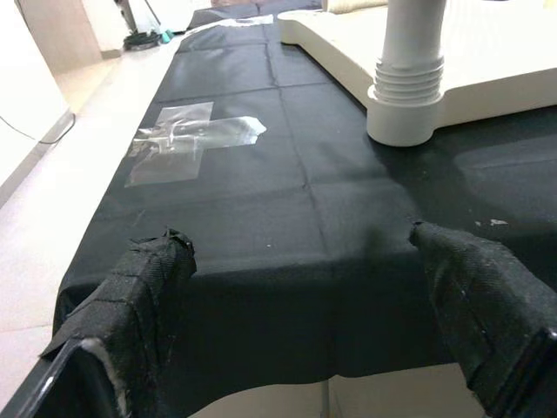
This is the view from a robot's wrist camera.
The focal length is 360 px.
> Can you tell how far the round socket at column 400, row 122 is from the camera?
Around 0.273 m.
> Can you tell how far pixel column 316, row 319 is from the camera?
Around 0.217 m.
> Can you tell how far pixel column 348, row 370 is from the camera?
Around 0.238 m.
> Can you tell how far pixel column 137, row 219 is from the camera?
Around 0.260 m.
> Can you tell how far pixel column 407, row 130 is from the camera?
Around 0.276 m.
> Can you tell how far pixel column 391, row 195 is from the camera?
Around 0.245 m.
